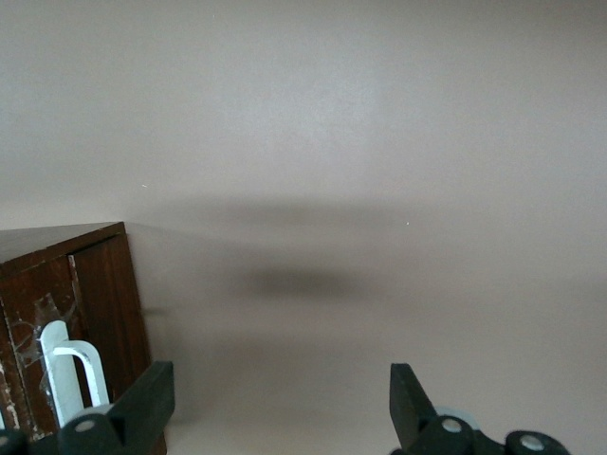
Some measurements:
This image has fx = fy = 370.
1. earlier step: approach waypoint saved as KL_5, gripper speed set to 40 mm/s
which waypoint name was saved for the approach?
KL_5
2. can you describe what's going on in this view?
the camera looks down past two black gripper fingers at a plain, pale surface with soft shadows on it. on the left there's a dark brown wooden piece, like a small cabinet, with a white handle fixed to its front and what looks like clear tape around it. the rest of the view is mostly empty.
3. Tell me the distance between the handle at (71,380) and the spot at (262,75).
37.0 centimetres.
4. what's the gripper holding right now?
nothing, it's open and empty
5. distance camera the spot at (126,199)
46.0 centimetres.
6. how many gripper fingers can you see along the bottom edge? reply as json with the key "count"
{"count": 2}
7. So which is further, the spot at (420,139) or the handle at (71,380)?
The spot at (420,139).
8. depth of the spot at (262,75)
42.6 centimetres.
